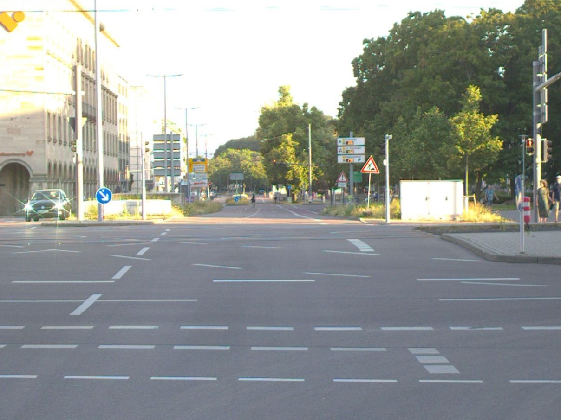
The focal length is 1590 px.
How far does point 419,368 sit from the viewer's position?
43.3 feet

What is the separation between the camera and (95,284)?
22.4 m

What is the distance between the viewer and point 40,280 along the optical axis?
2321 cm

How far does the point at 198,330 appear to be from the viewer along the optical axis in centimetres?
1622

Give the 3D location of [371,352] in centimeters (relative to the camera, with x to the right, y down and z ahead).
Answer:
(83, 129, 1444)

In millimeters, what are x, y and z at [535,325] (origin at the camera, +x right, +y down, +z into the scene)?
(2684, 1210, 16773)

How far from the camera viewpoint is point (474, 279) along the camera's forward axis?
2285 cm

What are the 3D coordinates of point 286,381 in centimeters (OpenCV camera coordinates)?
(5, 133, 1238)

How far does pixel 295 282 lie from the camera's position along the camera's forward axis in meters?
22.7

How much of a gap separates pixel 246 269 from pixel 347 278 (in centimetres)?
249

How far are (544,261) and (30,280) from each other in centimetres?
836

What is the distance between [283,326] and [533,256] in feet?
33.7

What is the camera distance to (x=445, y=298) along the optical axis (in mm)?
19899

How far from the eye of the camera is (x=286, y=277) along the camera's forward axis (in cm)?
2368

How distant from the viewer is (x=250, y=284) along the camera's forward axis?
73.2ft

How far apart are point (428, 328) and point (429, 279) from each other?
661 centimetres

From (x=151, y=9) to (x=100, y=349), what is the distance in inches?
981

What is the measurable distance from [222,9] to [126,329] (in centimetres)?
2355
